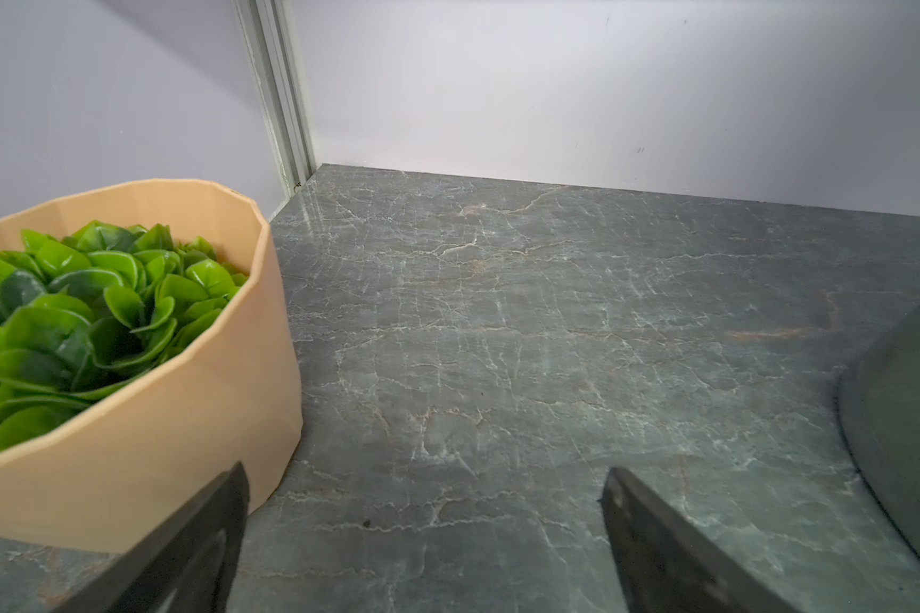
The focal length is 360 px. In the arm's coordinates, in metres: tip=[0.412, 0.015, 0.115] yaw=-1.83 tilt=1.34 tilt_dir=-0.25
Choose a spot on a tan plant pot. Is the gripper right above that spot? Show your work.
Tan plant pot: pixel (118, 417)
Spot straight below the gripper: (417, 599)
Gap right in the image ≈ -0.076 m
Gap up in the image ≈ 0.014 m
Image right, in the arm's axes = (cos(yaw), sin(yaw)) = (cos(-1.83), sin(-1.83)) = (-0.256, -0.967)
Image up, in the arm's axes = (-sin(yaw), cos(yaw)) = (0.967, -0.256)
Move = gap right × image right + gap up × image up = -0.076 × (-0.256, -0.967) + 0.014 × (0.967, -0.256) = (0.033, 0.070) m
Goal = tip + move = (0.412, 0.015) + (0.033, 0.070) = (0.445, 0.085) m
Length of the move = √(0.033² + 0.070²) = 0.077 m
Lined up (within 0.02 m)? 0.077 ≥ 0.02, so no
